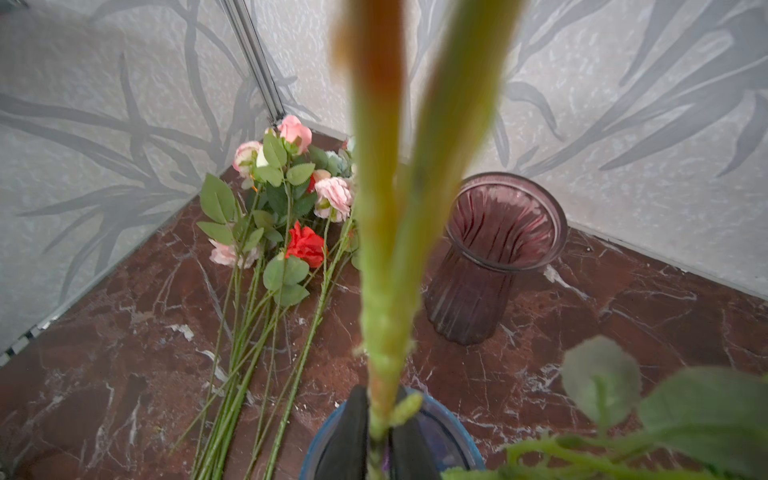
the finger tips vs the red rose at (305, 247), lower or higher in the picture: lower
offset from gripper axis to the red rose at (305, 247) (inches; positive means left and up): 4, -4
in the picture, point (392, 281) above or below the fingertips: above
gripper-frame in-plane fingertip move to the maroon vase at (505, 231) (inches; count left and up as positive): -5, -1
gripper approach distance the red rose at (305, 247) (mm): 297
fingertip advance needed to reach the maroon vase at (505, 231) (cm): 18
